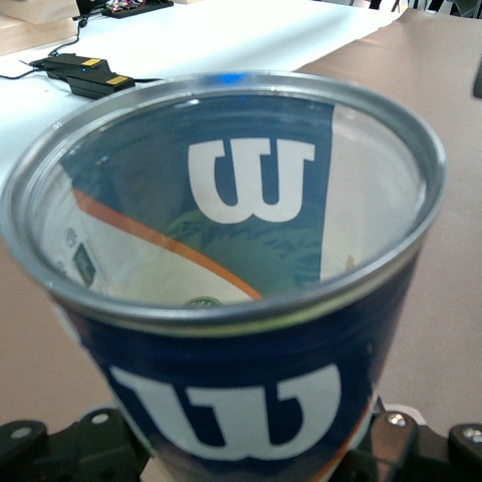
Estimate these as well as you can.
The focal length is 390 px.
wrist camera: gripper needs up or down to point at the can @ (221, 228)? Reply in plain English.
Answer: In the wrist camera image, pointing straight at the can requires the gripper to move up.
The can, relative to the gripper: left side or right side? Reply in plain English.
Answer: In the photo, the can is found to the left of the gripper.
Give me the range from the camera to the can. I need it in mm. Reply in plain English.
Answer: The can has a depth from the camera of 156 mm.
